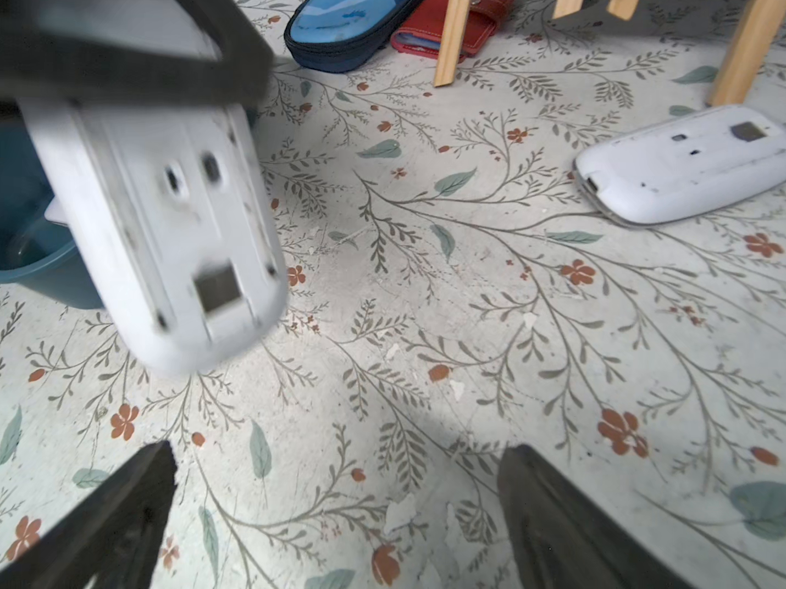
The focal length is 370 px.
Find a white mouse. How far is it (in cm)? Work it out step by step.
Location: (695, 164)
Opposite edges: (676, 119), (705, 212)
Size in the image = √((705 − 676)² + (212 − 119)²) = 97 px
True size ≈ 5.6 cm
Distance from the camera = focal length × true size / size in the image = 370 × 5.6 / 97 = 21.4 cm
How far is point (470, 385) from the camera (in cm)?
18.6
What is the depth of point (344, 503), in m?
0.17
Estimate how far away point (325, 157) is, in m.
0.29
